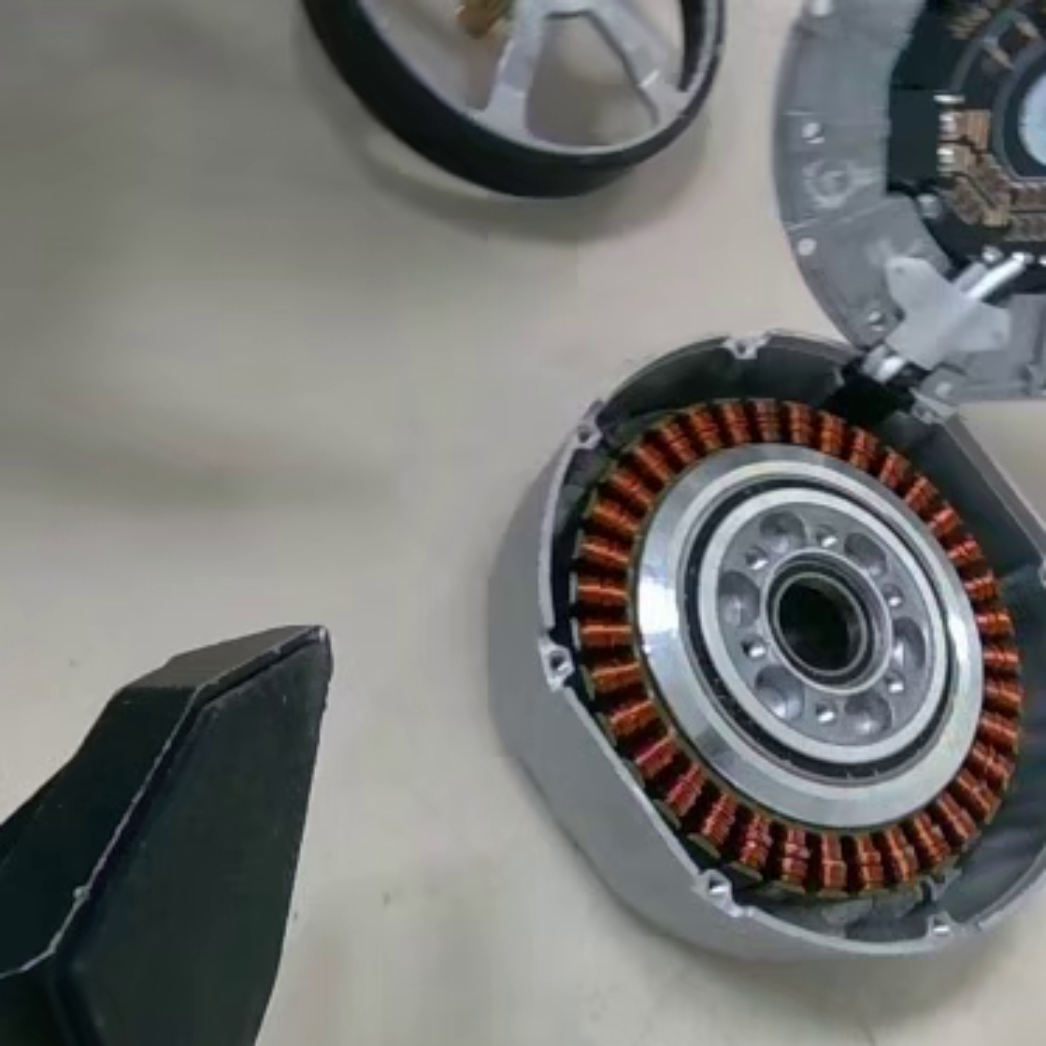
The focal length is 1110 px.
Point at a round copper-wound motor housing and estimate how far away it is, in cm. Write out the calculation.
Pixel: (780, 694)
Edge pixels: (727, 340), (821, 953)
Apparent size = √((821 − 727)² + (953 − 340)²) = 620 px
Real size ≈ 9.1 cm
Depth = focal length × real size ÷ apparent size = 1110 × 9.1 ÷ 620 = 16.3 cm
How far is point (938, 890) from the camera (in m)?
0.163
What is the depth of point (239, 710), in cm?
8.1
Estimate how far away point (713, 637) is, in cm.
15.8
